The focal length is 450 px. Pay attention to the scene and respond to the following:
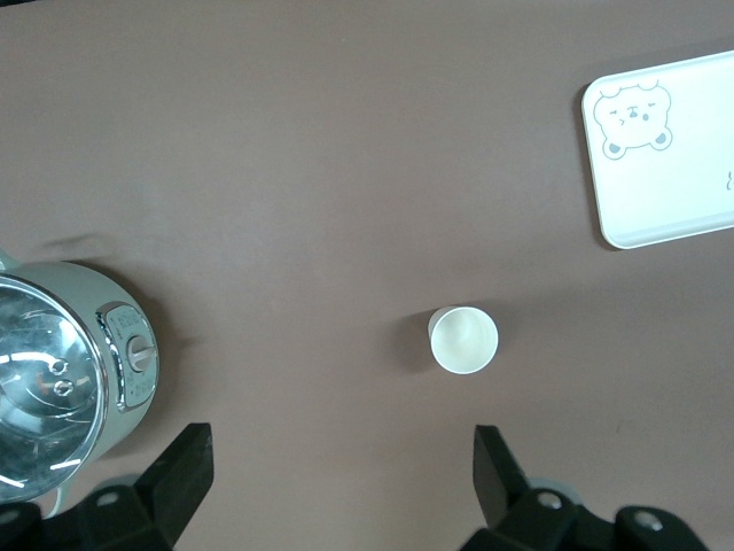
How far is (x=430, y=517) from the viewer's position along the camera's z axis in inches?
23.87

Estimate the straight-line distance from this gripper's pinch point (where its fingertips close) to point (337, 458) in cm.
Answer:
46.8

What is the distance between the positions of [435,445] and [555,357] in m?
0.201

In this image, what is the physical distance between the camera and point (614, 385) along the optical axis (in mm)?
600

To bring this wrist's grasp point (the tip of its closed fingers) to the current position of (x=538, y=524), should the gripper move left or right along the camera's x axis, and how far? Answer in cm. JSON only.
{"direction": "right", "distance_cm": 4.7}

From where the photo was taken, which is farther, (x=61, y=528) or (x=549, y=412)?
(x=549, y=412)

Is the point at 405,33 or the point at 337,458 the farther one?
the point at 337,458

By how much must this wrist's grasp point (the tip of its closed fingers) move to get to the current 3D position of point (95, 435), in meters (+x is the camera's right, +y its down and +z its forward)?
(-0.273, 0.097, 0.289)

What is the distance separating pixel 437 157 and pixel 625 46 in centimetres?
28.1

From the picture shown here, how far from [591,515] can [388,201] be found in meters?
0.492

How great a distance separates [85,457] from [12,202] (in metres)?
0.340

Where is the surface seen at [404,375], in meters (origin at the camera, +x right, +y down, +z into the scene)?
(0.045, 0.127, 0.591)

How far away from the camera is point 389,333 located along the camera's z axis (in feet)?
1.922

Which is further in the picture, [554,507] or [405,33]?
[405,33]

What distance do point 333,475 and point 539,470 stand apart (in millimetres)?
283

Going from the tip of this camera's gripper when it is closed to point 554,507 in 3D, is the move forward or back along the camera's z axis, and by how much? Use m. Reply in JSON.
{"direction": "back", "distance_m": 0.062}

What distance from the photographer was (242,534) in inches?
23.64

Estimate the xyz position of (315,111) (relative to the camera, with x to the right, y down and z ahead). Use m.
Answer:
(-0.069, -0.213, 0.561)

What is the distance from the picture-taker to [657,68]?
1.856 ft

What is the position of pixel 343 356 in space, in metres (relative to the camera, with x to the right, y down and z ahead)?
(-0.036, 0.100, 0.586)

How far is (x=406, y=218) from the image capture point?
575 millimetres

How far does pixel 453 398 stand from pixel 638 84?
47.3 centimetres

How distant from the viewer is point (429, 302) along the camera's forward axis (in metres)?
0.584

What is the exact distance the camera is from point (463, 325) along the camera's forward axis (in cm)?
52.7

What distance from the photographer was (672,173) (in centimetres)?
57.8
